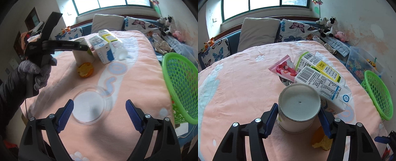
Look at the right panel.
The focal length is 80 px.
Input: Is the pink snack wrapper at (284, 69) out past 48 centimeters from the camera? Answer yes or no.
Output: No.
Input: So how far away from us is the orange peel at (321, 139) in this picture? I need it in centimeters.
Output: I'd estimate 10.8 centimeters.
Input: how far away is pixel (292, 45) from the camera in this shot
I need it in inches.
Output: The camera is 15.0 inches from pixel (292, 45).
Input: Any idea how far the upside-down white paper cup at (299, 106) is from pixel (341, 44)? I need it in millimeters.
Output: Looks like 1081 millimeters.
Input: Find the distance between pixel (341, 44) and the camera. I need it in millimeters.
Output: Close to 861 millimeters.
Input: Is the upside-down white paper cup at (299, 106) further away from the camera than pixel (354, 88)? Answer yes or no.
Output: No.
